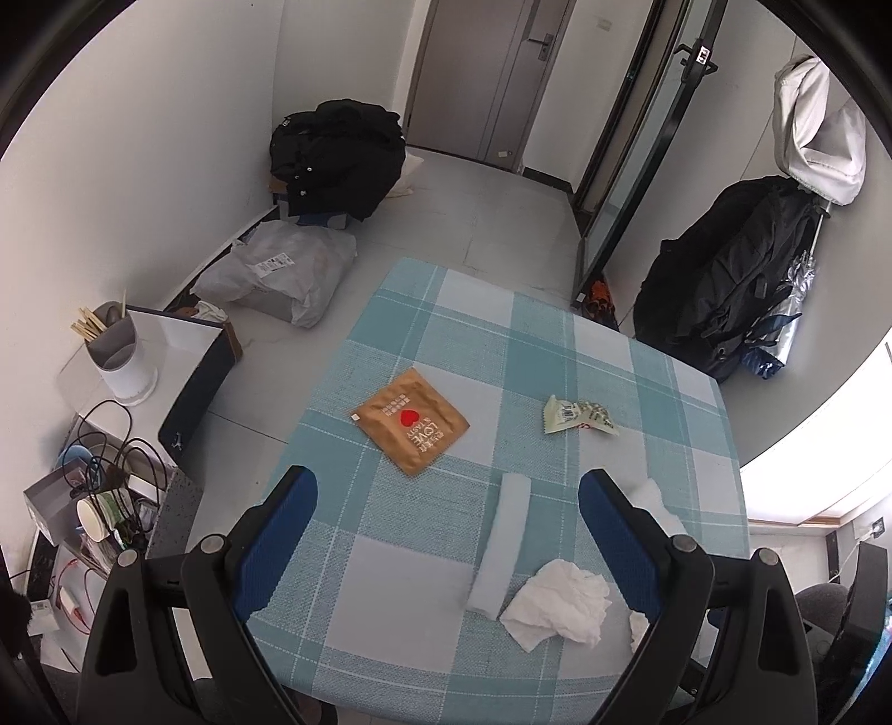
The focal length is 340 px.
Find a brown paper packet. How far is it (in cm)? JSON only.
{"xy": [413, 424], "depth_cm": 23.9}
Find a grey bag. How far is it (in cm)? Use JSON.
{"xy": [286, 270], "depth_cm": 75.6}
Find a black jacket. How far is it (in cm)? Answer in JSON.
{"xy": [339, 157], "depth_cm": 77.8}
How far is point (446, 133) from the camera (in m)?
1.92
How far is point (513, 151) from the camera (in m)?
1.95
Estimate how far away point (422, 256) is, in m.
1.13
